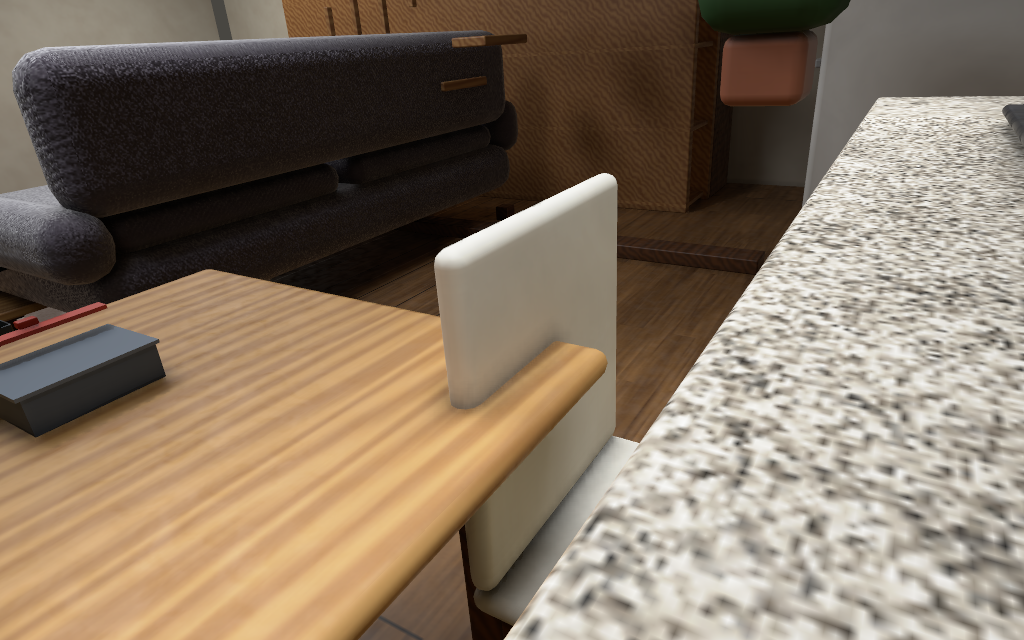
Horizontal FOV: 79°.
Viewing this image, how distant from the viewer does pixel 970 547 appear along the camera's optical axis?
249 millimetres

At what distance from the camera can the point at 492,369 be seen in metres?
0.74

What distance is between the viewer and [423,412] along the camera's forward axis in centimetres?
72.1

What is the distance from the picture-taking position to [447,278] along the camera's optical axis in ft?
2.15

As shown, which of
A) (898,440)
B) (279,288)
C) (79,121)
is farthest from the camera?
(79,121)

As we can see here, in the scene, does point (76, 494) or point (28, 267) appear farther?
point (28, 267)

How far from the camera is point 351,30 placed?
5.13 metres

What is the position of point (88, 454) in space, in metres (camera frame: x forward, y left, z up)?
(0.684, 0.467, -0.148)

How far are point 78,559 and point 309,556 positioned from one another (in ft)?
0.67

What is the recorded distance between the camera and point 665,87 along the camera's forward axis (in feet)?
13.10

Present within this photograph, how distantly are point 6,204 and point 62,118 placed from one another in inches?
21.71

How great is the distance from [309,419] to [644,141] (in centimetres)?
388.6

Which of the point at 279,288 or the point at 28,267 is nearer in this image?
the point at 279,288

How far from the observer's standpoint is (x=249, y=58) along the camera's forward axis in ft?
8.17

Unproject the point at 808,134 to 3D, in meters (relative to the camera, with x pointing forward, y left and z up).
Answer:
(4.573, -2.182, 1.365)

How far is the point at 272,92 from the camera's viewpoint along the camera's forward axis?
2.59m

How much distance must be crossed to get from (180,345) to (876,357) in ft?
2.98

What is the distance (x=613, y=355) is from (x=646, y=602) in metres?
0.85

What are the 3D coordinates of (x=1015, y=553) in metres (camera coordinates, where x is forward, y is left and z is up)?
(0.245, -0.198, -0.092)

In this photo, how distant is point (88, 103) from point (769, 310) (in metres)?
2.32

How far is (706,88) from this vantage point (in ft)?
13.91

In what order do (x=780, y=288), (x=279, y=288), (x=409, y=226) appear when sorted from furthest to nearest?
(x=409, y=226) > (x=279, y=288) > (x=780, y=288)

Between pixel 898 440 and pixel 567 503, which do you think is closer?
pixel 898 440
